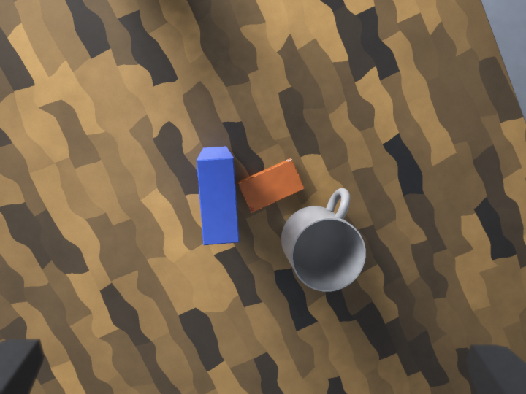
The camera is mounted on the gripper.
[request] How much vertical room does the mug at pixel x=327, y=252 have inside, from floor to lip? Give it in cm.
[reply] about 8 cm
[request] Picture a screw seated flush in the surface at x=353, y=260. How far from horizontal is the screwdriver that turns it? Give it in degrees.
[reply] about 0 deg
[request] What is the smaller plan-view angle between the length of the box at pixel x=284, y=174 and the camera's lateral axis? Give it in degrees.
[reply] about 24 deg
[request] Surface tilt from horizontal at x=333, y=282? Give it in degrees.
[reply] about 90 deg
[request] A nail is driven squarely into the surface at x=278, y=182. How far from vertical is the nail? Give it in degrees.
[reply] about 0 deg
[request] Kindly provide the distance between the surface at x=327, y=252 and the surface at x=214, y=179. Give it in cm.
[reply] about 28 cm
